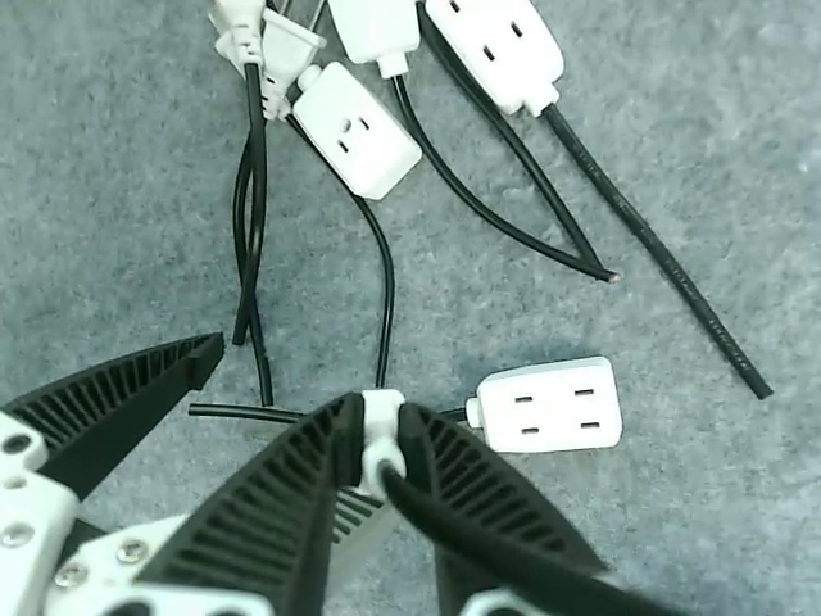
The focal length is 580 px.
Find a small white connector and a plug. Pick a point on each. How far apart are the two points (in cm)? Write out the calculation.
Small white connector: at (377, 31), depth ≈ 21.3 cm
Plug: at (548, 407), depth ≈ 20.9 cm
Difference across the image ≈ 15.0 cm
Depth difference = 21.3 - 20.9 = 0.4 cm
Straight-line distance = sqrt(difference across the image^2 + depth difference^2) = sqrt(15.0^2 + 0.4^2) = 15.0 cm
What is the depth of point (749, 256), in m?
0.200
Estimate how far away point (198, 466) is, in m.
0.285
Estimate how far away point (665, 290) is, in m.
0.210
